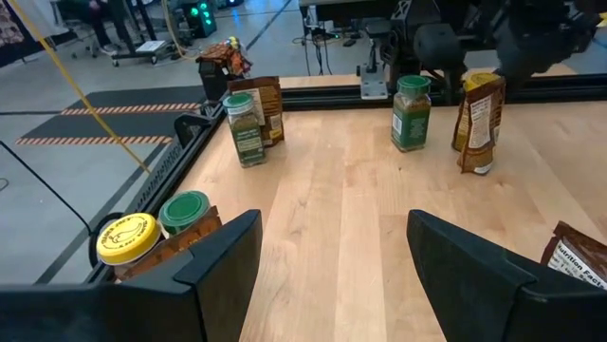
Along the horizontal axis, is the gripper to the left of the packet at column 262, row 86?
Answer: No.
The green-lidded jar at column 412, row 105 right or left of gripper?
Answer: right
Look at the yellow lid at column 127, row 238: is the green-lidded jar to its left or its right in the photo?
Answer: right
